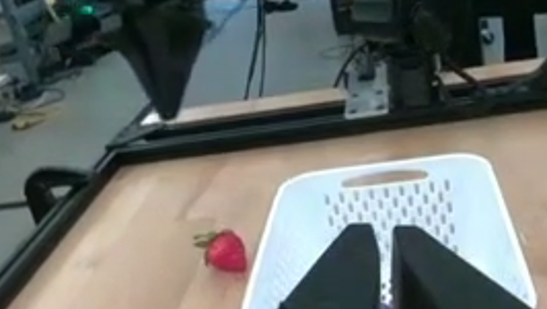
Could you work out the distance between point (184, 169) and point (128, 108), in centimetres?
about 321.6 cm
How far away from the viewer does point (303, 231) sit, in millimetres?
about 491 mm
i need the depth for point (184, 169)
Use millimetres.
about 780 mm
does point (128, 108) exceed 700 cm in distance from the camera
no
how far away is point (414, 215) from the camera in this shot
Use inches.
about 19.4 in
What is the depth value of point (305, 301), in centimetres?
about 7.7 cm
